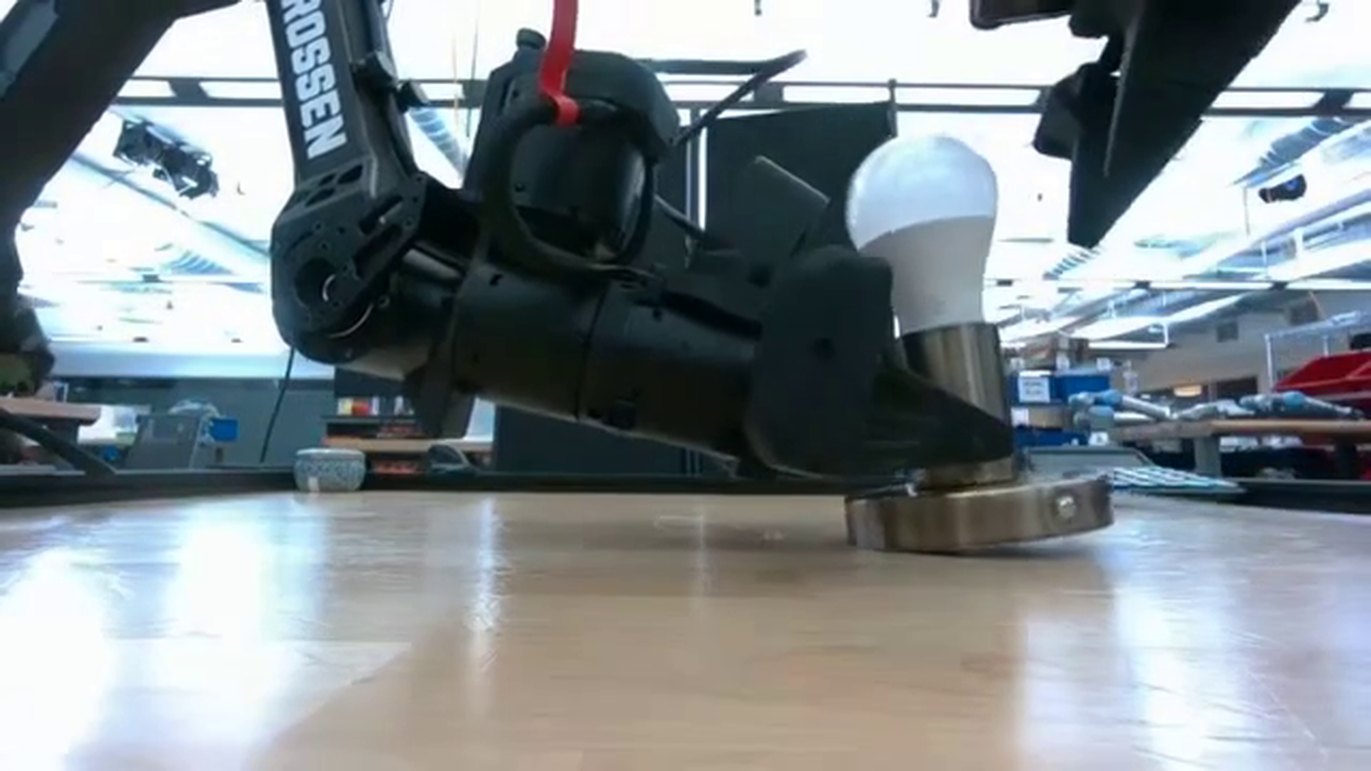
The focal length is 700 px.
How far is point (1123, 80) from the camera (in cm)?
24.3
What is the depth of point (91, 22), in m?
0.34
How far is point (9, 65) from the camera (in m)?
0.34
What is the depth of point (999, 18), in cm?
31.4
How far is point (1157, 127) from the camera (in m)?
0.23
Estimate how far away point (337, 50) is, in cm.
28.8
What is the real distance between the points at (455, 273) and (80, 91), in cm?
24.1
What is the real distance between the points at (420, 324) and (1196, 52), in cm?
29.0
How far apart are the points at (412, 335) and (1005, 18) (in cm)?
29.3
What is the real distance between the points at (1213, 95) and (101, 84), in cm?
49.9
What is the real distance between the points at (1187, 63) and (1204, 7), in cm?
2.1
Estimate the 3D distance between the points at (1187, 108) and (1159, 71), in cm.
1.5
